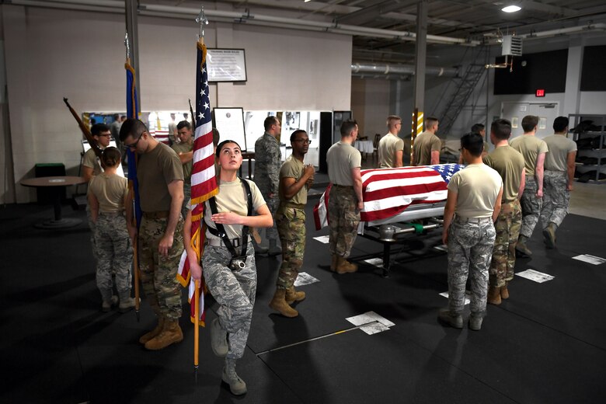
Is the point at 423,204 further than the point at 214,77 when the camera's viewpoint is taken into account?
No

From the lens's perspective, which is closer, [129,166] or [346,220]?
[129,166]

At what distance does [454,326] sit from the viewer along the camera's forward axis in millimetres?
3875

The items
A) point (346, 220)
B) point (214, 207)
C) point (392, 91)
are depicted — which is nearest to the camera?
point (214, 207)

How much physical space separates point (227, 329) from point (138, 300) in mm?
1248

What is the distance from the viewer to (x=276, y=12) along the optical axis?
10891 millimetres

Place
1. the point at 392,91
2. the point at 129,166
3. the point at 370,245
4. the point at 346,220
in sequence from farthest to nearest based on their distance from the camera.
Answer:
the point at 392,91 → the point at 370,245 → the point at 346,220 → the point at 129,166

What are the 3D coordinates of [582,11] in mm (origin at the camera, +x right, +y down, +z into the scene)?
(6584, -4496, 11180)

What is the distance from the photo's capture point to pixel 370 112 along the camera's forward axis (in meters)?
18.8

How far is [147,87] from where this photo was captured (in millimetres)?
9672

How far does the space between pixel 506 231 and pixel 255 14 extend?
25.0 feet

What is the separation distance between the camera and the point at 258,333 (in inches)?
147

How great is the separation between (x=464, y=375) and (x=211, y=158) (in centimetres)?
217

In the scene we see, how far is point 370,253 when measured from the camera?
5844mm

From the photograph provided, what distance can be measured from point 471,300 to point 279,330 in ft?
5.14

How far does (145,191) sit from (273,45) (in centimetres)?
841

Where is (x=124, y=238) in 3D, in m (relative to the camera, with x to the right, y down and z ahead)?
(-1.52, 0.31, 4.04)

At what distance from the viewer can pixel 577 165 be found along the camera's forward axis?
1193 centimetres

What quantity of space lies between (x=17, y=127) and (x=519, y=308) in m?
8.82

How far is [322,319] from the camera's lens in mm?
4004

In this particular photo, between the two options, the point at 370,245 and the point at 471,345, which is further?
the point at 370,245

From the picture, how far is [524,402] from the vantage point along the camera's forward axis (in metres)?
2.85

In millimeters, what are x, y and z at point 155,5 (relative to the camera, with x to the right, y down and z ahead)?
(-2835, -3793, 9133)
